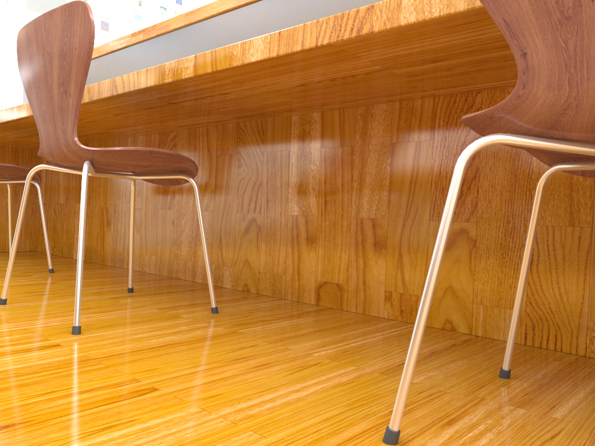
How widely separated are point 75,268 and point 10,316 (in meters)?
0.98

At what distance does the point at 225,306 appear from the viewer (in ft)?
4.64

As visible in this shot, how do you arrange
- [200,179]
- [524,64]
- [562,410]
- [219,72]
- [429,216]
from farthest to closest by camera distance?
1. [200,179]
2. [429,216]
3. [219,72]
4. [562,410]
5. [524,64]

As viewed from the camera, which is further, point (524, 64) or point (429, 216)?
point (429, 216)

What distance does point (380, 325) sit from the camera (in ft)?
4.08

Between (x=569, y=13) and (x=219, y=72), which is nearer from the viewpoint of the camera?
(x=569, y=13)

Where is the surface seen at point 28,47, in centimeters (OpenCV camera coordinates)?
(-64, -42, 122)

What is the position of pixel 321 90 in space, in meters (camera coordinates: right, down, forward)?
(0.06, -0.32, 1.23)

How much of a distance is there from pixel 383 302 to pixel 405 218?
0.23m

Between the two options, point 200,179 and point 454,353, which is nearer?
point 454,353

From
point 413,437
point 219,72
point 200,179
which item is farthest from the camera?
point 200,179

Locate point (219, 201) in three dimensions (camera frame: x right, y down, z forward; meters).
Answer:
(-0.27, -0.08, 1.78)

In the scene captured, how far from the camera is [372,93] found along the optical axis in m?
1.24

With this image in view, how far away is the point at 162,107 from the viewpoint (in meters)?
1.52

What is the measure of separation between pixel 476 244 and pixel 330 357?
46cm

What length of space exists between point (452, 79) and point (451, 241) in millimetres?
373

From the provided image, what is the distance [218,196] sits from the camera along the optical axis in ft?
5.86

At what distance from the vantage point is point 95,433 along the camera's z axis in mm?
590

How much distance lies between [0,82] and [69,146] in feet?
37.6

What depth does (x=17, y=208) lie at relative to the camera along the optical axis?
2.71 meters

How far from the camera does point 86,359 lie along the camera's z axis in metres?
0.87

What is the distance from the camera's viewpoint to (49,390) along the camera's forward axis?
2.36ft

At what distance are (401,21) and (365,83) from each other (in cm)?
35
